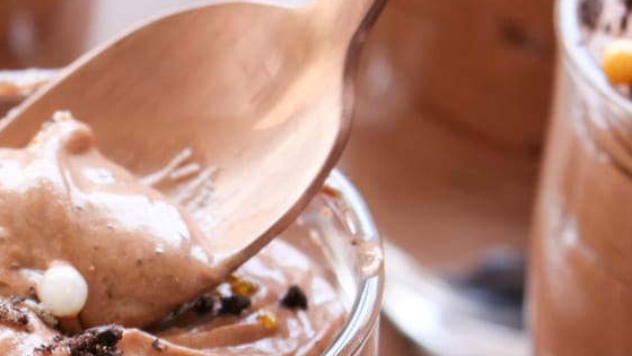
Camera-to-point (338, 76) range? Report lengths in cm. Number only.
27.0
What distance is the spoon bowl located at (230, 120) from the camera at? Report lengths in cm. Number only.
27.8
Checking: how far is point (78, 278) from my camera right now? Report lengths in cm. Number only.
25.8
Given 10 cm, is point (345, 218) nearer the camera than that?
no
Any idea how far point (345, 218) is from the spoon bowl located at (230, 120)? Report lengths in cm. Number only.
1.6
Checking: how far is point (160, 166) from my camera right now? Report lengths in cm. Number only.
28.1
